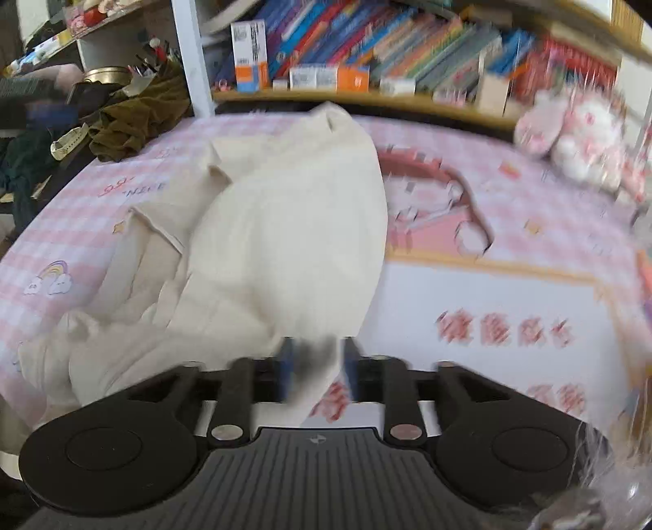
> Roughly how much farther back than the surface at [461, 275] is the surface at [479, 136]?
Estimated 8.3 in.
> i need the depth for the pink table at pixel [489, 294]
I'd estimate 11.0 in.
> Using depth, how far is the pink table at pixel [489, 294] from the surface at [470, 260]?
It's about 1.9 in.
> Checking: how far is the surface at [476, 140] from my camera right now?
20.1 in from the camera.
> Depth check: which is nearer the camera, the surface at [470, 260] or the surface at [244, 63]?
Pretty sure it's the surface at [470, 260].
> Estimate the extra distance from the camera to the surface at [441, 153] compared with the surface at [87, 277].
That's about 5.8 in.
